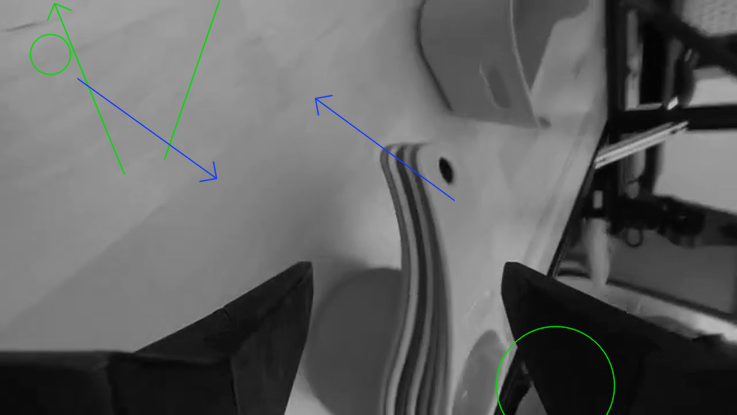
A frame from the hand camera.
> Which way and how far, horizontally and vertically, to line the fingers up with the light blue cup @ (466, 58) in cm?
right by 4.1 cm, up by 6.5 cm
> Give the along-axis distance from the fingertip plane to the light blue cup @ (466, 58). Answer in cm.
about 12.3 cm
